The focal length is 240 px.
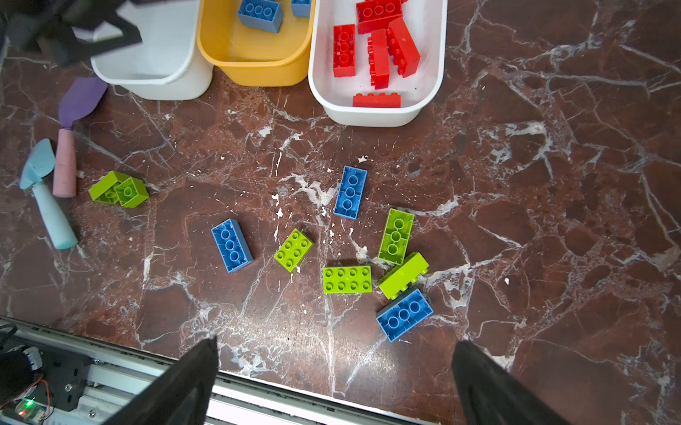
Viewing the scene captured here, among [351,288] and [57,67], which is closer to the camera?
[351,288]

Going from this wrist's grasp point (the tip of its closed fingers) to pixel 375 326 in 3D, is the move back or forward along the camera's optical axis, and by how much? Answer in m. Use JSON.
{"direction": "forward", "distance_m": 0.228}

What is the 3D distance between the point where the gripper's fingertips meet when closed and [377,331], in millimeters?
255

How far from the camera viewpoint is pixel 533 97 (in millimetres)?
332

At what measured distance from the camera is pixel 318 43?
1.039 ft

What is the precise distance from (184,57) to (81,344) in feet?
1.51

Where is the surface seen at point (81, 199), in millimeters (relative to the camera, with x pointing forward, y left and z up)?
(402, 418, 23)

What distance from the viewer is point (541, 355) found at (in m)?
0.29

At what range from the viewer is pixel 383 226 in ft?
1.10

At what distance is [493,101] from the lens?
1.107 feet

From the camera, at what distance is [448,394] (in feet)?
0.99

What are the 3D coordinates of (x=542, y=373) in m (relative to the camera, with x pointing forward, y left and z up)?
(0.293, -0.259, -0.183)

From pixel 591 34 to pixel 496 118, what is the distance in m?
0.17

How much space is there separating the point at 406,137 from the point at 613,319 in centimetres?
32.7

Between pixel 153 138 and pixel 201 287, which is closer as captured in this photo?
pixel 201 287

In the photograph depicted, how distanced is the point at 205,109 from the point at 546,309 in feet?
1.82

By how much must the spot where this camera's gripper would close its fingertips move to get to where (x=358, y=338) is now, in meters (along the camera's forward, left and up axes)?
(0.229, -0.037, -0.106)

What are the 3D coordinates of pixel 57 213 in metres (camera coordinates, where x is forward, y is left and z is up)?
(0.381, 0.435, 0.002)

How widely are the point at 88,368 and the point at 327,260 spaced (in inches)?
15.53

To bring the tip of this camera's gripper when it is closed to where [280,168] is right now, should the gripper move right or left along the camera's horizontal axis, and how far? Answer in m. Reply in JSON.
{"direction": "left", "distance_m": 0.076}

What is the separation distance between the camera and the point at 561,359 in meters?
0.29

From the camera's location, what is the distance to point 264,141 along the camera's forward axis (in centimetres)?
37.3

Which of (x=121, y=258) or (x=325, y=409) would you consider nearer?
(x=325, y=409)

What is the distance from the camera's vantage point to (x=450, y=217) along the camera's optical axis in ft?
1.07

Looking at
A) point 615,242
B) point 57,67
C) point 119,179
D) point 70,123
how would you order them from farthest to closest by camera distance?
point 57,67 > point 70,123 > point 119,179 > point 615,242

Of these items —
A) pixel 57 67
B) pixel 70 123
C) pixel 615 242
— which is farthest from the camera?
pixel 57 67

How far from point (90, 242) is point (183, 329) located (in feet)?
0.70
